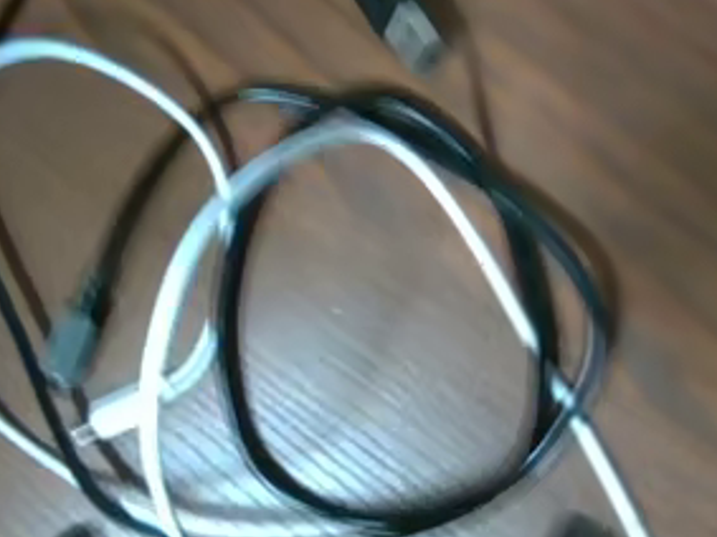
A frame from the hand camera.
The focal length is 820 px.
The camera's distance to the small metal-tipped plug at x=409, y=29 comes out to twenty centimetres.
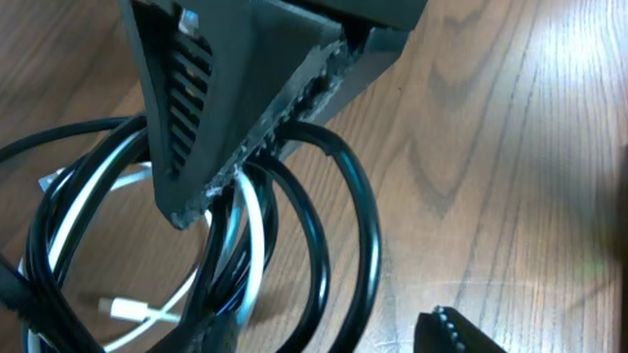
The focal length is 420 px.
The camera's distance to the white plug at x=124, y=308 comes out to twenty-four centimetres.
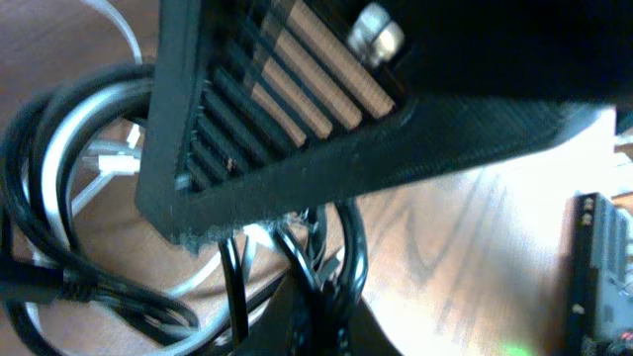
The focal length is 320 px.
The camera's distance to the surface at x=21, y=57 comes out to eighteen centimetres.
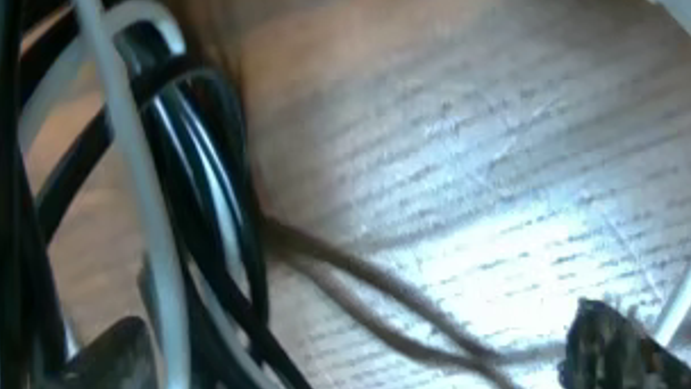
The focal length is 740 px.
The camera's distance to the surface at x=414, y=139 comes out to fourteen centimetres.
